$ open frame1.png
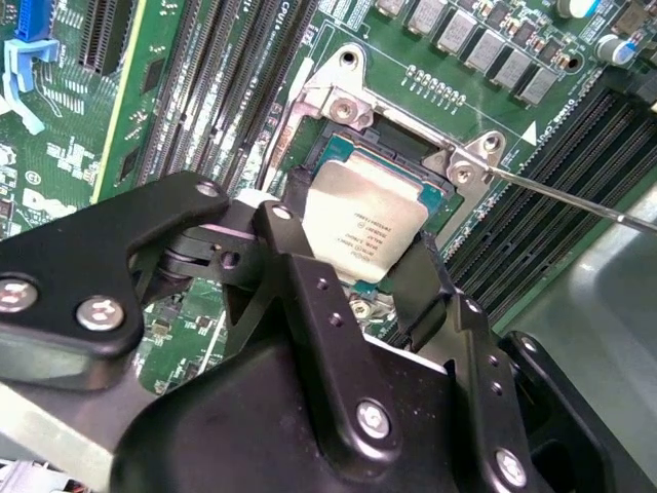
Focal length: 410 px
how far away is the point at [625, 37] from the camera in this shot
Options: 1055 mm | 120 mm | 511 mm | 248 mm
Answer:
120 mm
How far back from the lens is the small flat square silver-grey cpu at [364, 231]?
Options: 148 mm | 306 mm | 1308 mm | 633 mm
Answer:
148 mm
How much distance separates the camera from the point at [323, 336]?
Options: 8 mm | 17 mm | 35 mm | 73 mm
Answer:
73 mm
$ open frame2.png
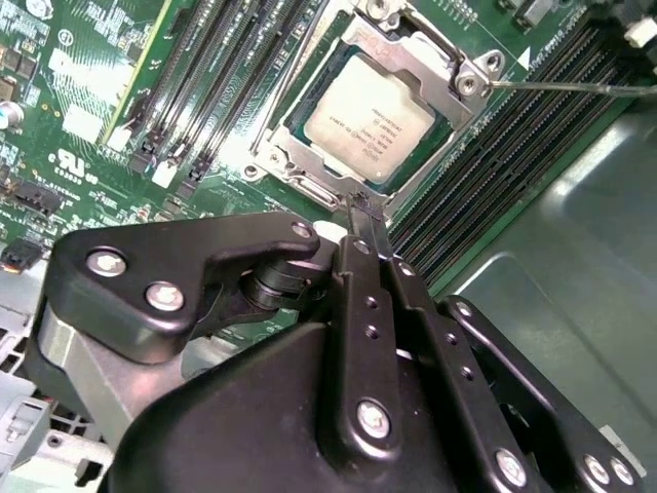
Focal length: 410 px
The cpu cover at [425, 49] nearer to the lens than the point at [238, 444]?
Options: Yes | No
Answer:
No
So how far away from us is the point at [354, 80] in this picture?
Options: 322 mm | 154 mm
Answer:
154 mm
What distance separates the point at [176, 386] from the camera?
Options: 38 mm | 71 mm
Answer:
71 mm
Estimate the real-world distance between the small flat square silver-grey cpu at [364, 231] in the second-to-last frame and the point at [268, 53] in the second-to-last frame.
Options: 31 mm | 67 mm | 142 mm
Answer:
67 mm
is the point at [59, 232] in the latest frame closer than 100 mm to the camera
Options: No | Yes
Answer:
No
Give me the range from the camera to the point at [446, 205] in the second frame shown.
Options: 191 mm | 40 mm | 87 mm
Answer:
191 mm
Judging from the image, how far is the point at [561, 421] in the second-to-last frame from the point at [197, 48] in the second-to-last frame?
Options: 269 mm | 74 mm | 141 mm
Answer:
141 mm
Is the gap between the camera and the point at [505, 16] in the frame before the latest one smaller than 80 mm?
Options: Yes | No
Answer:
No
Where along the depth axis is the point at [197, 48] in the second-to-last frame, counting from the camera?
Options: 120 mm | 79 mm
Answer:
120 mm
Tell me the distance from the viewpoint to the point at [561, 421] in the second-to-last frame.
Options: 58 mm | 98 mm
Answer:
98 mm
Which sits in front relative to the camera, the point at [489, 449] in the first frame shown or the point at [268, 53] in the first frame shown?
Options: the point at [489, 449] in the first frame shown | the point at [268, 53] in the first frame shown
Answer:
the point at [489, 449] in the first frame shown
